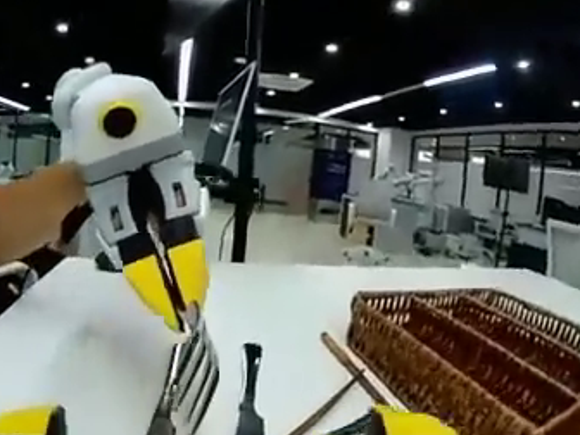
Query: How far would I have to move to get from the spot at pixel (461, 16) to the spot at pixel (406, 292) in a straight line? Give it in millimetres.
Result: Around 3966 mm.
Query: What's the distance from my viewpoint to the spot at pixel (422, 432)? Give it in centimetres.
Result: Around 8.9 cm.
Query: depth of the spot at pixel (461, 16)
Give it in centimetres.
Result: Around 315.6 cm.
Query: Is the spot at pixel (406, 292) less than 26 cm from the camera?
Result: No.
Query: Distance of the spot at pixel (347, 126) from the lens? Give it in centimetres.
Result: Around 602.4 cm.
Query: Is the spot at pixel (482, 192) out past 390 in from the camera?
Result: No.
